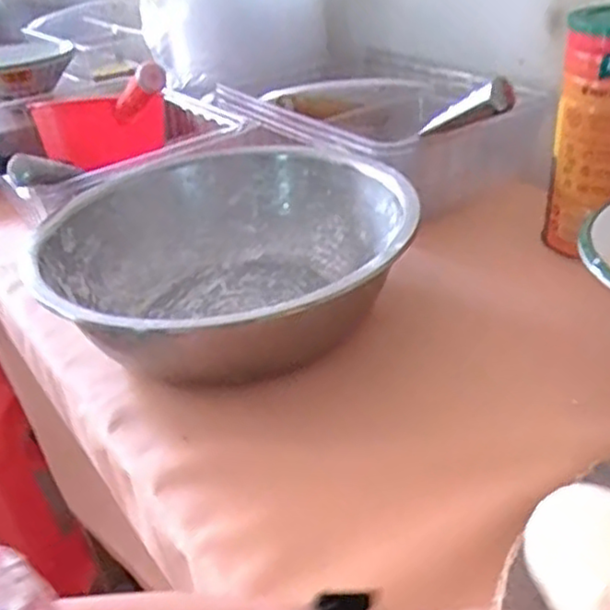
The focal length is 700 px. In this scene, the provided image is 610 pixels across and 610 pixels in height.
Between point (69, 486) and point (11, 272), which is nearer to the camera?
point (11, 272)

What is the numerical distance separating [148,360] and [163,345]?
20 millimetres

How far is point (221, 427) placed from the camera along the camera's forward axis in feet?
1.75

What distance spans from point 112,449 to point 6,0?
56.66 inches

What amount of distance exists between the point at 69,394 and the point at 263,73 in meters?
0.67

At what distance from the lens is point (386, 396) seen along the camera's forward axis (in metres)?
0.52

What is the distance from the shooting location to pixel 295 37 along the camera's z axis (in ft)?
3.51

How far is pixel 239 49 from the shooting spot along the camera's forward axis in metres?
1.03

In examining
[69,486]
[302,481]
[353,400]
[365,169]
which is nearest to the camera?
[302,481]

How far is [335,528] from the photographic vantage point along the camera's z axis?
445 millimetres

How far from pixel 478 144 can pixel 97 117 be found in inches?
18.04

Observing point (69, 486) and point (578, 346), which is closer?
point (578, 346)

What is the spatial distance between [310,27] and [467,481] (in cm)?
82.6

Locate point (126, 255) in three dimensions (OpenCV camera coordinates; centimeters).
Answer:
(-18.5, -5.1, 72.2)

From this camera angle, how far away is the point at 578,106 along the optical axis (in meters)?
0.65

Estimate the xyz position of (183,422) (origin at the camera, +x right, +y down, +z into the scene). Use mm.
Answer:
(-93, 91, 535)

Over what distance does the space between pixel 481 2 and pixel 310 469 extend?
78.8 cm

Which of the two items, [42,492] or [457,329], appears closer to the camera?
[457,329]

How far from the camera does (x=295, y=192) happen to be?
75.5 centimetres

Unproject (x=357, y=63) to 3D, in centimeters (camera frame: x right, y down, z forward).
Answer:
(7.5, -35.1, 101.9)

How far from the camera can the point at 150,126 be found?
2.872ft

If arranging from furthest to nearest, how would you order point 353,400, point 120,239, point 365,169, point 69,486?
point 69,486, point 120,239, point 365,169, point 353,400

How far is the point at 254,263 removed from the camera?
0.77m
